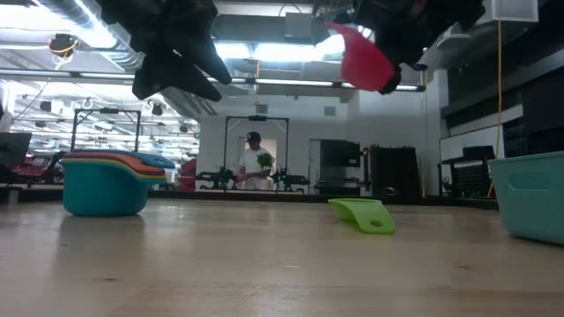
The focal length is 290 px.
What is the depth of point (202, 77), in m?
0.331
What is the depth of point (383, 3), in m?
0.369
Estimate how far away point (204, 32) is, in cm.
29.8
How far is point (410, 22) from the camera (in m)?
0.337
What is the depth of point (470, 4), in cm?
38.8
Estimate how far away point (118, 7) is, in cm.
28.7
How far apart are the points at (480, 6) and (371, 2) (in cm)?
15.1
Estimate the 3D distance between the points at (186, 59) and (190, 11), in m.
0.071
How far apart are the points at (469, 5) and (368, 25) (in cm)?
13.2
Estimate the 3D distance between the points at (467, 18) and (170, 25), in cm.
39.8
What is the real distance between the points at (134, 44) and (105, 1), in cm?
4.6
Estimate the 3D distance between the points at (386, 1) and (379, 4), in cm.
0.9
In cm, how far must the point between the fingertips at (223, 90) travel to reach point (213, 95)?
1.4
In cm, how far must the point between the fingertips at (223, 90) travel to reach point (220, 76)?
2.1
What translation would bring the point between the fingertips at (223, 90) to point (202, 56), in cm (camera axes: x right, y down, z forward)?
-1.5, -2.7, -2.9
